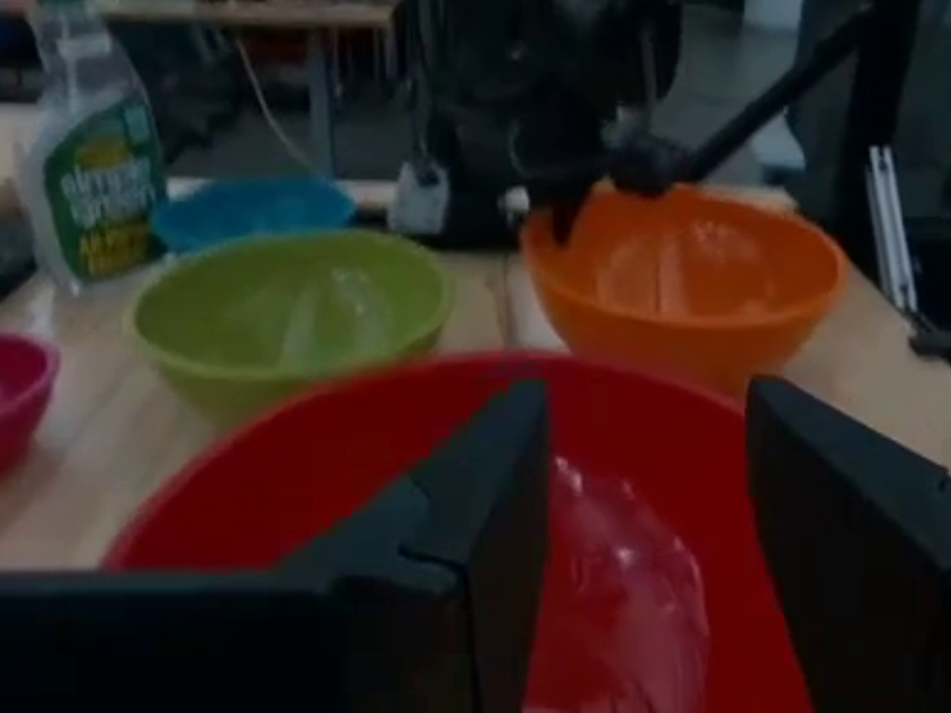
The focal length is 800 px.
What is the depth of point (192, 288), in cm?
49.1
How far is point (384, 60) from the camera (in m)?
3.479
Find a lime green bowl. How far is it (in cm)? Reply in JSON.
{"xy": [278, 311], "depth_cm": 52.1}
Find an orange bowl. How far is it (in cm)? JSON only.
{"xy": [689, 283], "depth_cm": 60.7}
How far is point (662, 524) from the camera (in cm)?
33.7
